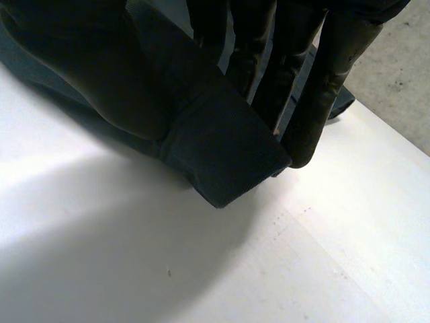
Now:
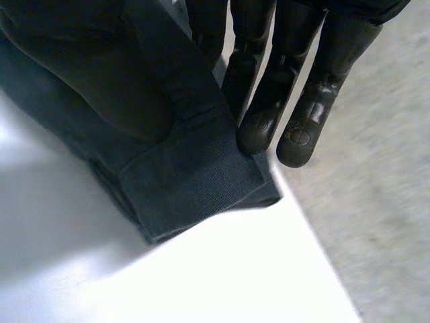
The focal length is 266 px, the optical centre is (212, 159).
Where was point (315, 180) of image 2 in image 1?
[411, 102]
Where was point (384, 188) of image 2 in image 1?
out of view
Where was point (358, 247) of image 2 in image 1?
out of view
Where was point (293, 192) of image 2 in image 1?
[390, 122]
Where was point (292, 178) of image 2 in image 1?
[384, 110]
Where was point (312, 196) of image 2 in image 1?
[413, 119]
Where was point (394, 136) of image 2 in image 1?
out of view
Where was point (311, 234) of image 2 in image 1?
[426, 156]
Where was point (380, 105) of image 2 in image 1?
out of view
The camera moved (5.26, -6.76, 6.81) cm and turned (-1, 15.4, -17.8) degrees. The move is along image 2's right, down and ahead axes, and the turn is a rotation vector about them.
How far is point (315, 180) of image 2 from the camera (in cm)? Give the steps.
In image 1: (411, 102)
Lens distortion: small
Corrected for the turn = (411, 102) rotated by (1, -15.4, 17.8) degrees = (324, 150)
Shift in y = 150 - 180 = -30 px
Pixels from centre = 150 - 159 = -9 px
Depth = (focal length × move down - pixels from centre × move ahead) / shift = (266 × (-6.76) - (-9) × 6.81) / (-30) = (-1798.16 - (-61.29)) / (-30) = -1736.87 / (-30) = 57.9 cm
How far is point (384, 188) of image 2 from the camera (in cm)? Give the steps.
In image 1: out of view, so can't triangulate
Estimated depth ≈ 52.6 cm
